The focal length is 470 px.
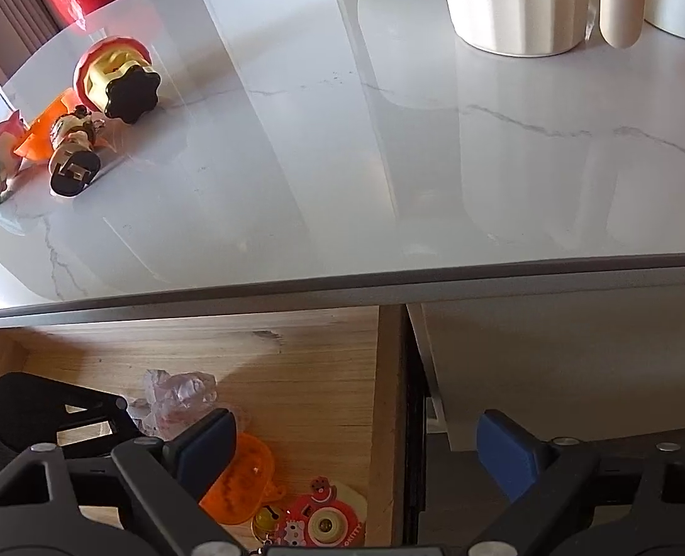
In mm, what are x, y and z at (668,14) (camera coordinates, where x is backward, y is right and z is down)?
(-188, 183, -155)

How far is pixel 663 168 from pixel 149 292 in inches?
8.11

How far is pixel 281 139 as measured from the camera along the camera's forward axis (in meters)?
0.207

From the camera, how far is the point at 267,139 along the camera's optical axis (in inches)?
8.25

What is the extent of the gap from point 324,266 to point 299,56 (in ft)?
0.527

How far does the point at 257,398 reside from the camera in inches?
12.33

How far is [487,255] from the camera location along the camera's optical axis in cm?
14.4

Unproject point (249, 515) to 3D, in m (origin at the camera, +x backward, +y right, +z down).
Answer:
(-0.260, -0.059, 0.146)

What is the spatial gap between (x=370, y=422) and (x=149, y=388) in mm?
147

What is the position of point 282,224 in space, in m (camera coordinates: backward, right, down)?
(-0.175, -0.023, -0.020)

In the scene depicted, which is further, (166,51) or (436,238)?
(166,51)

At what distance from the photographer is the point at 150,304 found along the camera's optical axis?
175mm

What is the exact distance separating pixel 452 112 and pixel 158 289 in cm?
14.1

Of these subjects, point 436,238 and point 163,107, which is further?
point 163,107

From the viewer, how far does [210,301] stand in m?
0.169

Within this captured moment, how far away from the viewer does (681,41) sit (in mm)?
192

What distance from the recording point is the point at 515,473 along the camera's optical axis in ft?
0.311

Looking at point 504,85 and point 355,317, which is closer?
point 504,85

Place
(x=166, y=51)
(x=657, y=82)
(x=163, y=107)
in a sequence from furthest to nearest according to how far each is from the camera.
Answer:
(x=166, y=51), (x=163, y=107), (x=657, y=82)

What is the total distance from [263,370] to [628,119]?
0.271m

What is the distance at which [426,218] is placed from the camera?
15.9 centimetres

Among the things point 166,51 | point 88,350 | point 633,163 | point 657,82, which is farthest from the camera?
point 88,350

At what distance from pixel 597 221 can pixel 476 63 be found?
0.111 metres
